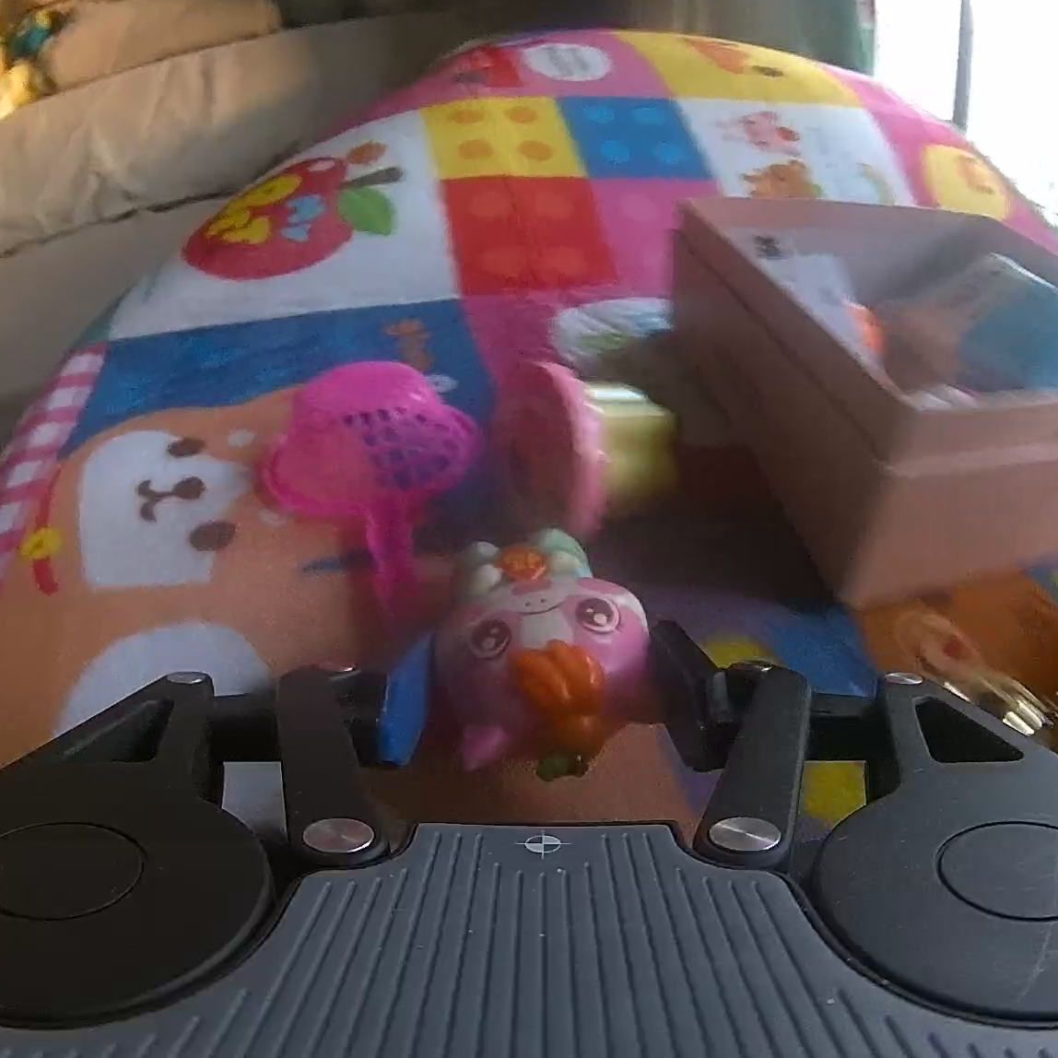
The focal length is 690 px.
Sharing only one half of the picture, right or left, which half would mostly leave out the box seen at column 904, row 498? left
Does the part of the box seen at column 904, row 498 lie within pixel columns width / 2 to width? yes
